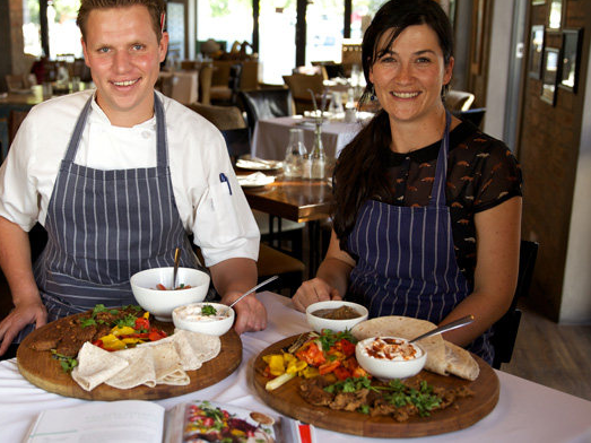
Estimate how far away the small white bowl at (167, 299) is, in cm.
151.9
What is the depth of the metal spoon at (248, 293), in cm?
155.5
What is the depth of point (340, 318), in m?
1.422
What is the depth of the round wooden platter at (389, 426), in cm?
113.8
